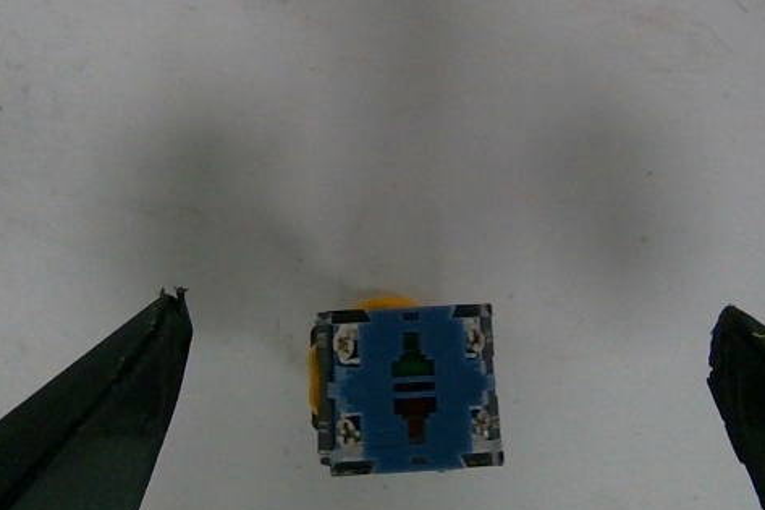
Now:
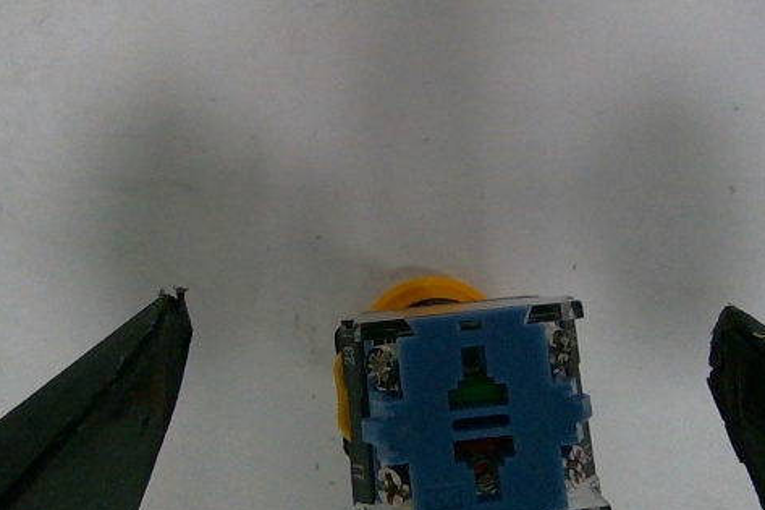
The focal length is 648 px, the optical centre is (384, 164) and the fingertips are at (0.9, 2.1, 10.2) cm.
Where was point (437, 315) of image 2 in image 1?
[389, 311]
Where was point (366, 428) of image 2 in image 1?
[331, 387]
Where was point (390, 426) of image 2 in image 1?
[348, 386]
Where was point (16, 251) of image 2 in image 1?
[46, 257]
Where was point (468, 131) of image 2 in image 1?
[431, 179]
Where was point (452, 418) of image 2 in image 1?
[393, 382]
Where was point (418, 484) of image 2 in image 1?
[366, 429]
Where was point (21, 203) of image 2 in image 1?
[54, 217]
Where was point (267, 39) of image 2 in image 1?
[269, 94]
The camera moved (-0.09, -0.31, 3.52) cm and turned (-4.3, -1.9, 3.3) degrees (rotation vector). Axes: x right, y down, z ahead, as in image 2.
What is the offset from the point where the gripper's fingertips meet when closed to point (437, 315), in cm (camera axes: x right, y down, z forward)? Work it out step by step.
In image 1: (389, 311)
Lens distortion: small
Without the rotation = (389, 311) rotated by (4.3, 1.9, -3.3) degrees = (417, 260)
Parallax in y = 260 - 315 = -55 px
Pixels from centre = 260 - 164 = 96 px
Depth = (focal length * move down - pixels from centre * move ahead) / parallax = (648 * (-0.31) - 96 * 3.52) / (-55) = (-200.88 - 337.92) / (-55) = -538.8 / (-55) = 9.8 cm
Right of the camera = (x - centre x) * depth / focal length = (437 - 384) * 9.8 / 648 = 0.8 cm
Down from the camera = (y - centre y) * depth / focal length = (315 - 164) * 9.8 / 648 = 2.3 cm
Offset = (right, down, depth) - fingertips = (0.8, 2.3, 9.8) - (0.9, 2.1, 10.2) = (-0.1, 0.2, -0.4) cm
Would the fingertips close on that exact spot? yes
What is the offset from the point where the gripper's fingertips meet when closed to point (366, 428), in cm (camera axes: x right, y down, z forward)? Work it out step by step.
In image 1: (331, 387)
Lens distortion: small
Without the rotation = (331, 387) rotated by (4.3, 1.9, -3.3) degrees = (365, 336)
Parallax in y = 336 - 428 = -92 px
Pixels from centre = 336 - 164 = 172 px
Depth = (focal length * move down - pixels from centre * move ahead) / parallax = (648 * (-0.31) - 172 * 3.52) / (-92) = (-200.88 - 605.44) / (-92) = -806.32 / (-92) = 8.8 cm
Right of the camera = (x - centre x) * depth / focal length = (366 - 384) * 8.8 / 648 = -0.2 cm
Down from the camera = (y - centre y) * depth / focal length = (428 - 164) * 8.8 / 648 = 3.6 cm
Offset = (right, down, depth) - fingertips = (-0.2, 3.6, 8.8) - (0.9, 2.1, 10.2) = (-1.1, 1.5, -1.4) cm
Would the fingertips close on that exact spot? yes
